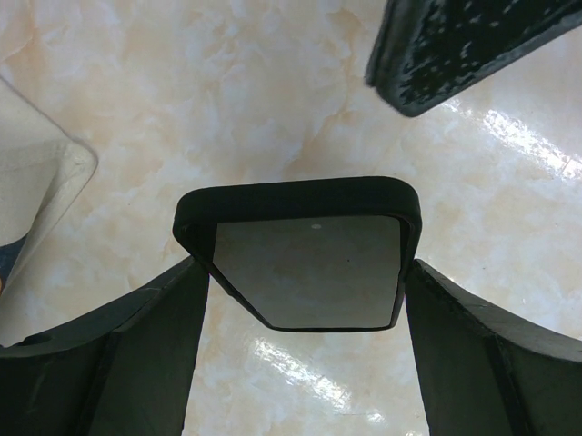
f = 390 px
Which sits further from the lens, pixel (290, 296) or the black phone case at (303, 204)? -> pixel (290, 296)
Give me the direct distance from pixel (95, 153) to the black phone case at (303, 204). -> 0.203m
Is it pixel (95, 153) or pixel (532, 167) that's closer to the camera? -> pixel (532, 167)
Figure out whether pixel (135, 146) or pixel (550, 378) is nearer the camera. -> pixel (550, 378)
